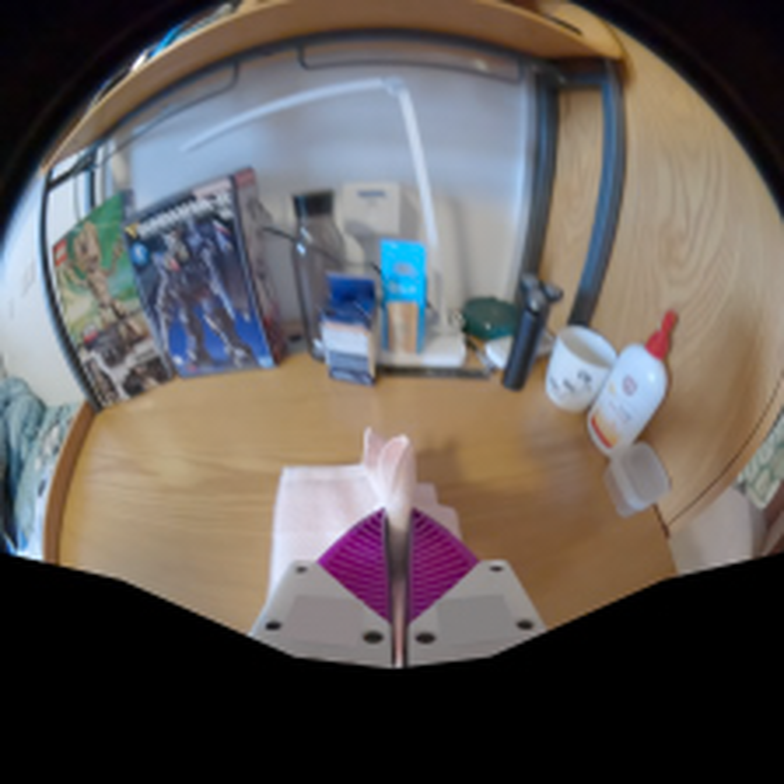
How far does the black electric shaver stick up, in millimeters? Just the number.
161
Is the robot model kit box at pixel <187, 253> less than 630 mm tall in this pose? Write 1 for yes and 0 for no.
1
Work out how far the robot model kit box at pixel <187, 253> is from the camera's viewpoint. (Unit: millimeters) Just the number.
297
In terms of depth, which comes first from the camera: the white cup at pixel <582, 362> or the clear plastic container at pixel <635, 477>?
clear plastic container
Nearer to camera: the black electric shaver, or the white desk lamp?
black electric shaver
